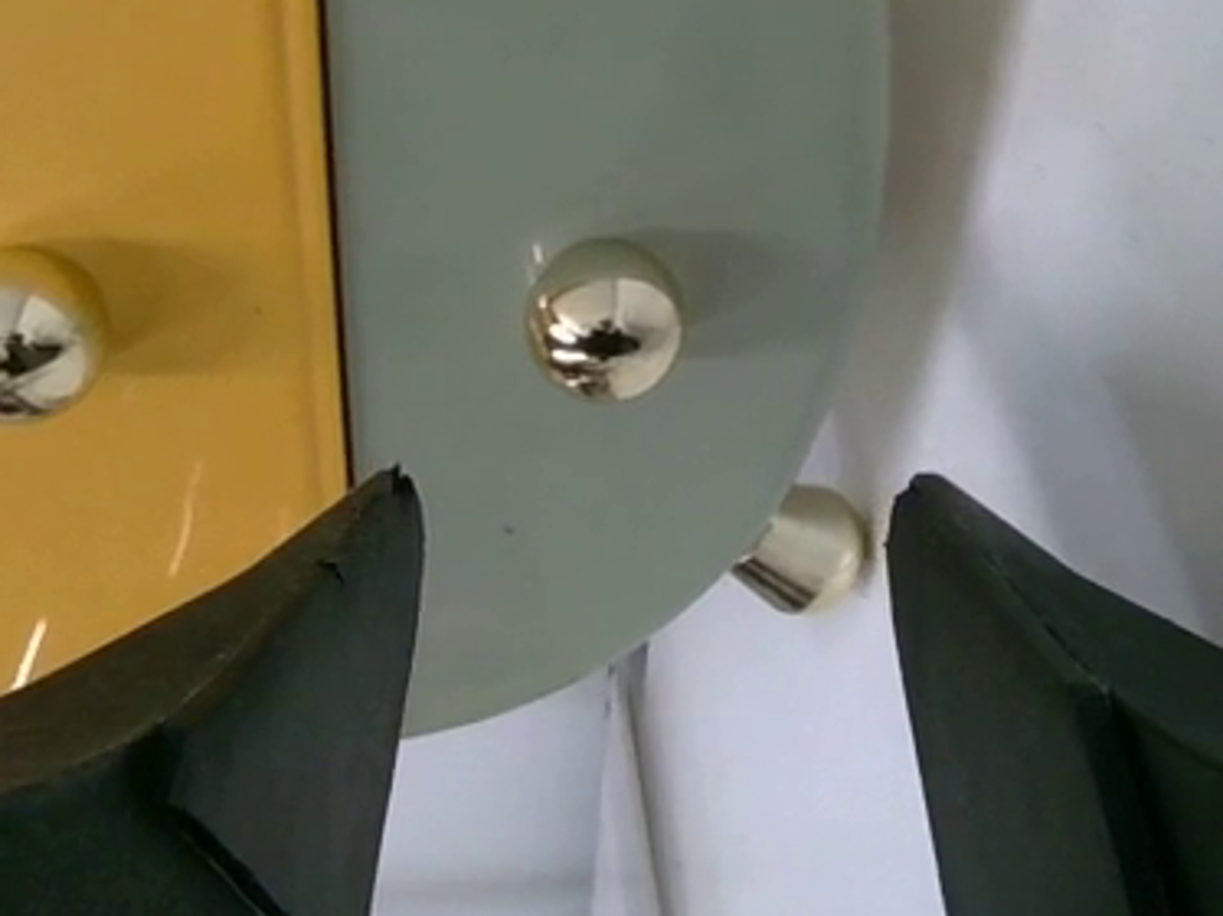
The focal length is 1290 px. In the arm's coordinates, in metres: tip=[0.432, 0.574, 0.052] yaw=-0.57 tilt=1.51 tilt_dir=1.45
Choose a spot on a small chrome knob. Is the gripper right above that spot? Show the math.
Small chrome knob: at (17, 332)
Where the gripper would land: (1124, 504)
Gap right in the picture ≈ -0.019 m
Gap up in the picture ≈ 0.022 m
Picture right, in the arm's axes = (cos(yaw), sin(yaw)) = (cos(-0.57), sin(-0.57)) = (0.842, -0.540)
Picture up, in the arm's axes = (-sin(yaw), cos(yaw)) = (0.540, 0.842)
Move = gap right × picture right + gap up × picture up = -0.019 × (0.842, -0.540) + 0.022 × (0.540, 0.842) = (-0.004, 0.029) m
Target = tip + move = (0.432, 0.574) + (-0.004, 0.029) = (0.428, 0.603) m
Length of the move = √((-0.004)² + 0.029²) = 0.029 m
Lined up (within 0.02 m)? 0.029 ≥ 0.02, so no
